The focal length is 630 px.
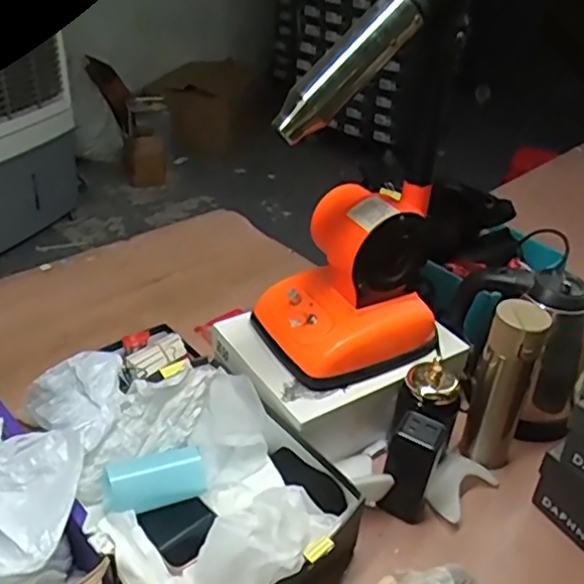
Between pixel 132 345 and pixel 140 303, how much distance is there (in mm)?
245

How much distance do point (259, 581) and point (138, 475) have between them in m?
0.190

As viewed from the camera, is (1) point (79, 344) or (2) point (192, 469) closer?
(2) point (192, 469)

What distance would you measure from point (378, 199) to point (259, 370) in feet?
0.873

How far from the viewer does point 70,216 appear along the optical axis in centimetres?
257.9

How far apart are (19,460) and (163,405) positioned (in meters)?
0.195

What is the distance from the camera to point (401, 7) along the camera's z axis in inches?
24.43

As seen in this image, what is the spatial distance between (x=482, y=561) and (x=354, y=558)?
0.144 meters

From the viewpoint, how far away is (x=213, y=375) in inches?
31.66

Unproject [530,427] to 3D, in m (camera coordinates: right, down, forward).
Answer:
(0.327, 0.186, 0.877)

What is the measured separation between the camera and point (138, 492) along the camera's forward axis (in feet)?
2.332

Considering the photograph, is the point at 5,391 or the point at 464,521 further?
the point at 5,391

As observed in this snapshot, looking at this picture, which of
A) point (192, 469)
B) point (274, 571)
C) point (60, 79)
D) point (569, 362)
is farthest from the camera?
point (60, 79)

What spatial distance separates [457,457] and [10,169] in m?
1.948

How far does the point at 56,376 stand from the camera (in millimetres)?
792

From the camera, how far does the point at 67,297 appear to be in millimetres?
1113

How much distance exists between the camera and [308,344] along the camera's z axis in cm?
79.3

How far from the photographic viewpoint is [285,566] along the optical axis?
1.961 ft

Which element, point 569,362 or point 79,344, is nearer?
point 569,362

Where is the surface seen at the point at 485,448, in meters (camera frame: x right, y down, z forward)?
(0.257, 0.207, 0.849)

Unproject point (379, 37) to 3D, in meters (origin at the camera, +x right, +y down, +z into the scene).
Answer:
(0.087, -0.255, 0.624)

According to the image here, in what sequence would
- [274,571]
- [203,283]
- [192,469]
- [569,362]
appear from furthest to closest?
[203,283]
[569,362]
[192,469]
[274,571]

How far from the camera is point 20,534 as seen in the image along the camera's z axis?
55.8 centimetres
